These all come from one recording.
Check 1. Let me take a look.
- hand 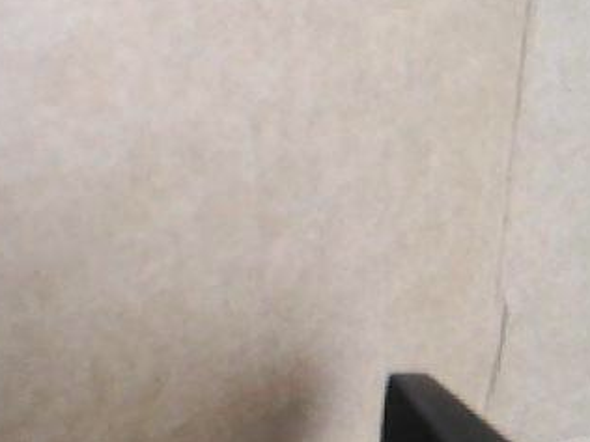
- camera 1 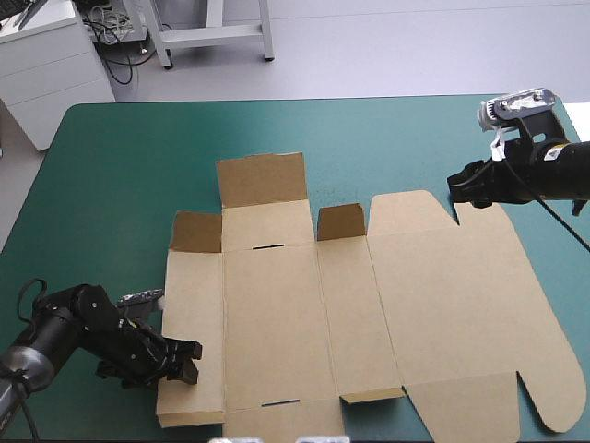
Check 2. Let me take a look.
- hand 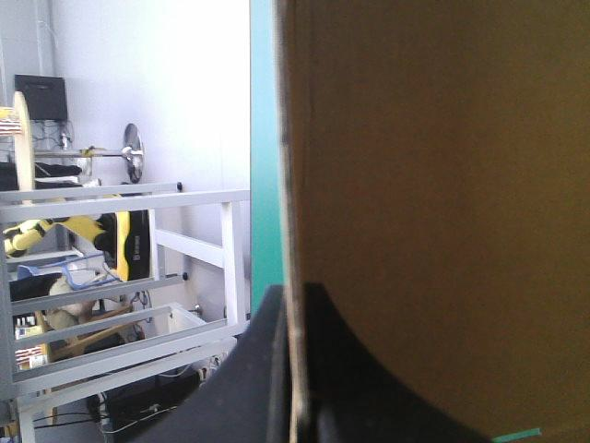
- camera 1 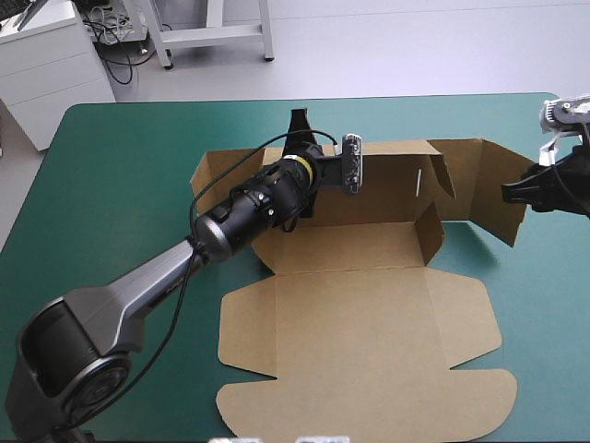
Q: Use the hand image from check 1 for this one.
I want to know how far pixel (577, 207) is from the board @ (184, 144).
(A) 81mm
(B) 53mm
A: A
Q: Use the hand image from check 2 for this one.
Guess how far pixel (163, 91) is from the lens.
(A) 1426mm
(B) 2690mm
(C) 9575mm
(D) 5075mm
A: B
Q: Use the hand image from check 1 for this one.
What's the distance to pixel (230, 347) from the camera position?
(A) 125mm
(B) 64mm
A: A
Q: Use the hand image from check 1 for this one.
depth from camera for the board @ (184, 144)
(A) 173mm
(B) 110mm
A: B
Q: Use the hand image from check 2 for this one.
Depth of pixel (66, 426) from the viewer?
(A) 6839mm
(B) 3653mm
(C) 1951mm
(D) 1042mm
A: C
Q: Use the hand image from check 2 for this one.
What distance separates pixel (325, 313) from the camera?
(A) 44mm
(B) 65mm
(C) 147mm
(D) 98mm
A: D
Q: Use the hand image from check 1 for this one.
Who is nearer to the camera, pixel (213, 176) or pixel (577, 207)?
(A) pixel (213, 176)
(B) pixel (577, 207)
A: A
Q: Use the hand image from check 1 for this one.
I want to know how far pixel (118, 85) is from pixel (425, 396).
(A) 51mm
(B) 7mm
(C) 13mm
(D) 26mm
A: A
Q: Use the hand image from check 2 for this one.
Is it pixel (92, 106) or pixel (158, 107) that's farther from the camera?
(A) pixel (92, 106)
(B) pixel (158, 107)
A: A
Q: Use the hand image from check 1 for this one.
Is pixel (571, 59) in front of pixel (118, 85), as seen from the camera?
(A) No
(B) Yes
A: A
